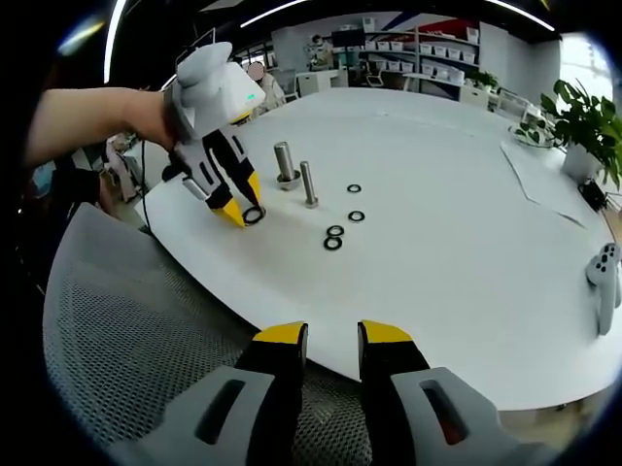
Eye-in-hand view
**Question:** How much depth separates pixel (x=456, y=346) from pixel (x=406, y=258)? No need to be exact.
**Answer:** 68 millimetres

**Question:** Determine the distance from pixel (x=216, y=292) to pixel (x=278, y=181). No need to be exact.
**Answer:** 182 millimetres

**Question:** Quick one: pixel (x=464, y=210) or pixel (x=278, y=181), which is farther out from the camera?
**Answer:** Pixel (x=278, y=181)

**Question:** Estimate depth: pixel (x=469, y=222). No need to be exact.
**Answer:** 207 millimetres

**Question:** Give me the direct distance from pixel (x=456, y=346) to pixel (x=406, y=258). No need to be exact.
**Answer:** 99 millimetres

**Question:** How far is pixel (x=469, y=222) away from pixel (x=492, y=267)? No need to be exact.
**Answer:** 67 millimetres

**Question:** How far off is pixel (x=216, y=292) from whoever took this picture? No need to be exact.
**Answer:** 190 millimetres

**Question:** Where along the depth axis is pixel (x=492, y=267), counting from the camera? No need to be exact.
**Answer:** 161 millimetres

